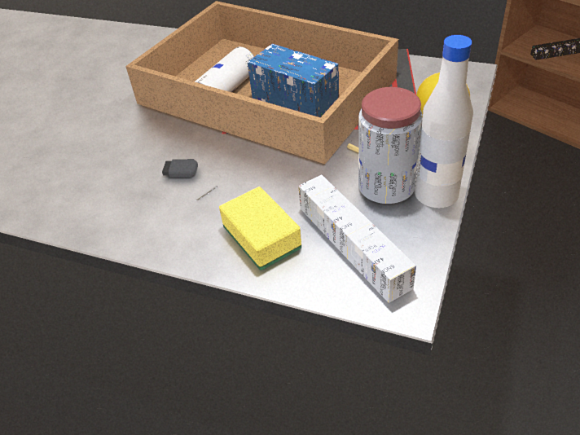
distance camera to the box @ <294, 80> (centimetres) = 92.0
the jar @ <388, 144> camera distance (centimetres) = 73.7
Distance (the bottle @ <445, 129>, the jar @ <388, 144>) (centimetres) = 7.1
the bottle @ <445, 129> range from camera (centimetres) = 71.2
